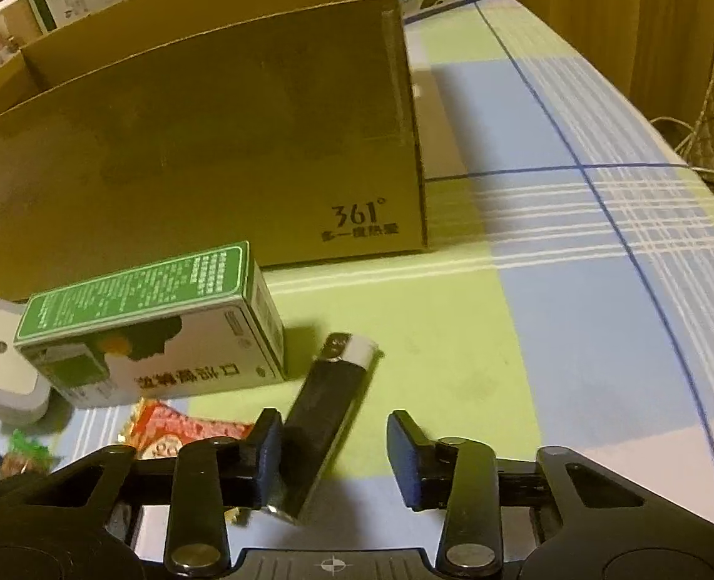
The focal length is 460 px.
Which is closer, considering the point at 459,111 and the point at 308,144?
the point at 308,144

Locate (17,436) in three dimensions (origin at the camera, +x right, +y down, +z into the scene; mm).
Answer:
(-169, 72, 180)

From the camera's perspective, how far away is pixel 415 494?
9.7cm

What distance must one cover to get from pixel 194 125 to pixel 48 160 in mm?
79

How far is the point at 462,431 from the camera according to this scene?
172 millimetres

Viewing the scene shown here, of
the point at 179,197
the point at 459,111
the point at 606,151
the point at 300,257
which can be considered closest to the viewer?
the point at 179,197

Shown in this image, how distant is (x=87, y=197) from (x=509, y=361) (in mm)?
211

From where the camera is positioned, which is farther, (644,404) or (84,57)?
(84,57)

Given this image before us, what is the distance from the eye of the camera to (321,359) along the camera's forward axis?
19.5 centimetres

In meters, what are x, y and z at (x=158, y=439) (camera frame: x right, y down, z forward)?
(-0.080, 0.060, 0.171)

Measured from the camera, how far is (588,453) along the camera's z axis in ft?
0.510

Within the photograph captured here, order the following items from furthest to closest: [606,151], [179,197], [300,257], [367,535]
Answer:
1. [606,151]
2. [300,257]
3. [179,197]
4. [367,535]

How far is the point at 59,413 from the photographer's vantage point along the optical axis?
0.203m

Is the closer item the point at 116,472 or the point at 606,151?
the point at 116,472

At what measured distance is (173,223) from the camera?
21.7cm

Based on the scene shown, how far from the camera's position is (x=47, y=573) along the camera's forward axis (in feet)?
0.140

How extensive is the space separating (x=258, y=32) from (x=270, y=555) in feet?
0.525

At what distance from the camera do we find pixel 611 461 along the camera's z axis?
15.1cm

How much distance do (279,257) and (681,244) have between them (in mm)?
222

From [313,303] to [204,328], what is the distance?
0.068 meters

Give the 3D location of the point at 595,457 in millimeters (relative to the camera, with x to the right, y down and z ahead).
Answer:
(92, 62, 154)

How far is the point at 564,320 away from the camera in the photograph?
0.197 m

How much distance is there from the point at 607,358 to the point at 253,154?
0.574 feet
